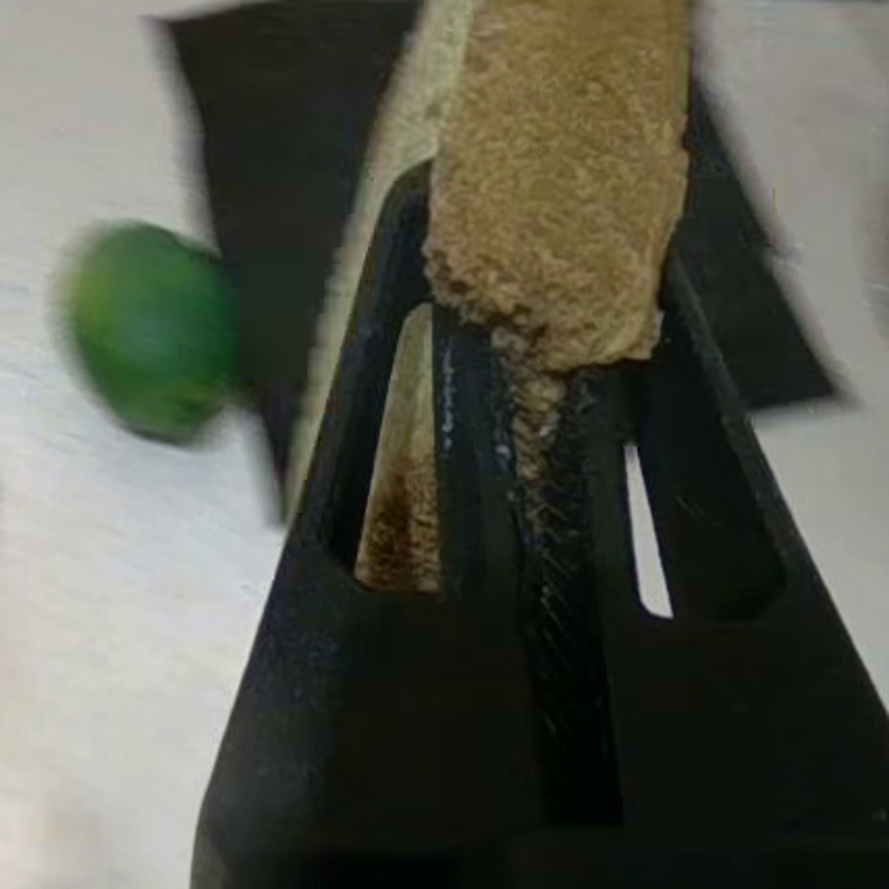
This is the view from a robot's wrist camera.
With x growing to the right, is centre_x minus the lime's x less than zero?
(1) no
(2) yes
-> 1
A hand reaching in from which edge of the photo is less likely to knock the lime, right or left?
(1) left
(2) right
-> 2
